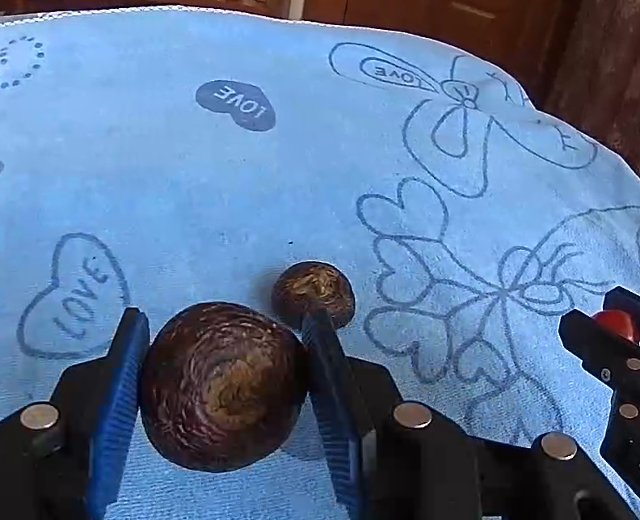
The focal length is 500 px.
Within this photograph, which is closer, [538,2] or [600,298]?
[600,298]

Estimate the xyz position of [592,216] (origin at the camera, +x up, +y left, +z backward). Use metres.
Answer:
(0.030, -0.241, -0.388)

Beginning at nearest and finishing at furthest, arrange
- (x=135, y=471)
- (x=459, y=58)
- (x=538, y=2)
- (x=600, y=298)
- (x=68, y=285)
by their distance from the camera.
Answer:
(x=135, y=471), (x=68, y=285), (x=600, y=298), (x=459, y=58), (x=538, y=2)

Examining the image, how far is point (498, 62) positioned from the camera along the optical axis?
4.524 ft

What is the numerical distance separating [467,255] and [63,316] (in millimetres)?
245

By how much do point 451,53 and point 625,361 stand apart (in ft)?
1.601

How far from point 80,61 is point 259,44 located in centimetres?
18.0

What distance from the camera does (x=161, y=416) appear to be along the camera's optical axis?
3.93 inches

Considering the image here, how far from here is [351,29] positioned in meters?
0.533

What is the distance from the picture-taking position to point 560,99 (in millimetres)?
1205

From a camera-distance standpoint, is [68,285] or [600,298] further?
[600,298]

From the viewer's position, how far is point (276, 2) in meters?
1.202

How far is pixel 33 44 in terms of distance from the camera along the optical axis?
0.372 m

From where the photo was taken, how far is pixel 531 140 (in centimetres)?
46.1

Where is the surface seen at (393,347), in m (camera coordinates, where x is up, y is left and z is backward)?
(-0.045, -0.039, -0.256)

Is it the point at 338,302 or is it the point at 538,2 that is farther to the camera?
the point at 538,2

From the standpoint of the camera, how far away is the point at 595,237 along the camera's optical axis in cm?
36.8

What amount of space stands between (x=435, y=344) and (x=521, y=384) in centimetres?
5.5

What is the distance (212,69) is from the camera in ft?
1.377

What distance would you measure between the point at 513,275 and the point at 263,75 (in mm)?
282

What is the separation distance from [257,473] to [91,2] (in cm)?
149.4

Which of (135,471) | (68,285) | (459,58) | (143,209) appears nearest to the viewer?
(135,471)

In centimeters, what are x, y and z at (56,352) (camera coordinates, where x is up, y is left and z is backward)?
(-4.5, 11.7, -20.1)
